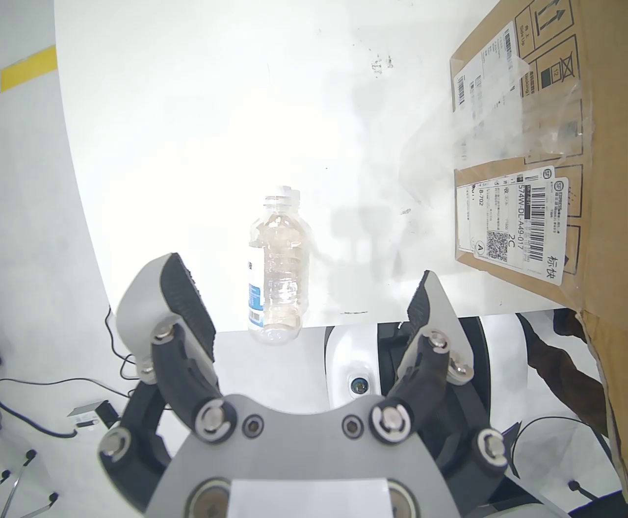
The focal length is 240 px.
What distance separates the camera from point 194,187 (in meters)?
0.299

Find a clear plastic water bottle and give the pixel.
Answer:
(277,275)

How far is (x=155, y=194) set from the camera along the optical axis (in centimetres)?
30.5

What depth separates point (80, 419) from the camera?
1.123 meters

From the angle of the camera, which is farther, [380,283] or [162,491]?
[380,283]

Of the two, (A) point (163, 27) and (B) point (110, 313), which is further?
(B) point (110, 313)

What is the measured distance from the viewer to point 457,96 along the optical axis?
0.250m

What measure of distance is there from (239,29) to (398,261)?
33.9 centimetres

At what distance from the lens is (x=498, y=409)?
2.073 ft

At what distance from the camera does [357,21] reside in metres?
0.247

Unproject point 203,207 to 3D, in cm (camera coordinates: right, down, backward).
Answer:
(-13.3, -7.0, -30.3)

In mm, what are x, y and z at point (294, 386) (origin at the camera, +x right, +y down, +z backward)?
(-49, 576, -1069)

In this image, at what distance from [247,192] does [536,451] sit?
185.3 cm

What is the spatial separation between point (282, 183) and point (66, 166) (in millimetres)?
1267

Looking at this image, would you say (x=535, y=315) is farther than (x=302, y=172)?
Yes

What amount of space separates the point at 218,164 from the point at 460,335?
30.3 centimetres

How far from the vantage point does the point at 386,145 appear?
273 millimetres

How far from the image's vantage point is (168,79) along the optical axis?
0.275 m
